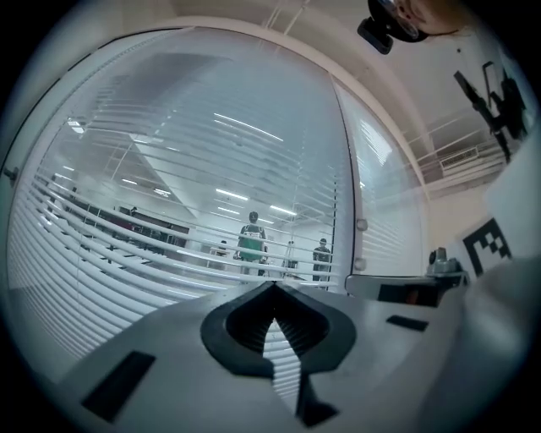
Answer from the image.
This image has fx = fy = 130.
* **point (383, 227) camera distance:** 0.39 meters
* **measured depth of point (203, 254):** 0.17 meters
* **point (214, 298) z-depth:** 0.07 meters
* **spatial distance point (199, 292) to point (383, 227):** 0.58 meters
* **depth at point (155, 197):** 0.16 meters
